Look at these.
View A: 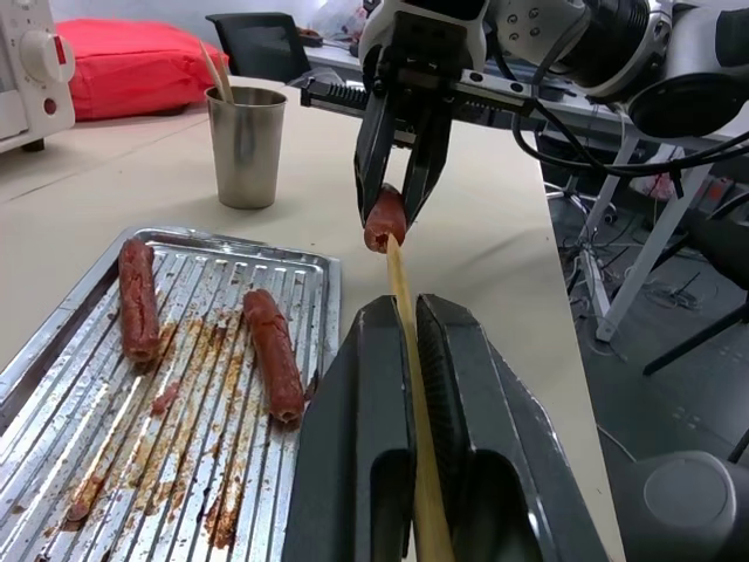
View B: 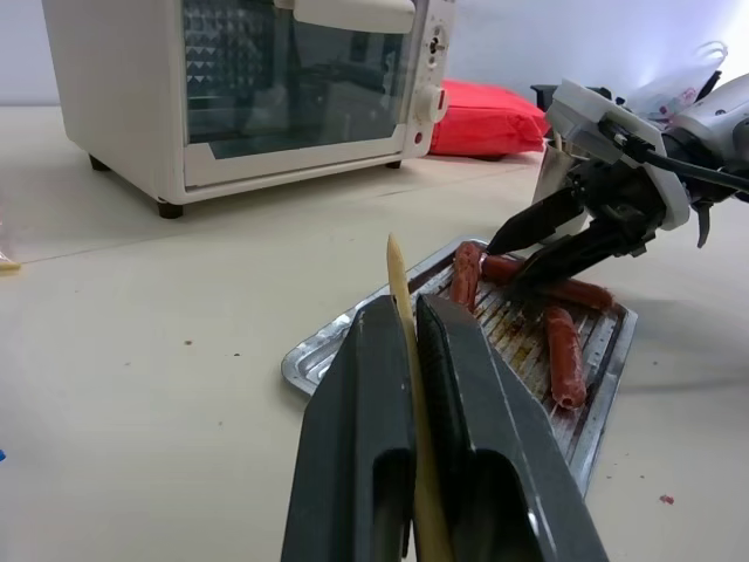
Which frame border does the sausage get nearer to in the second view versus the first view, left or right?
right

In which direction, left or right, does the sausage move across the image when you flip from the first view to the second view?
right

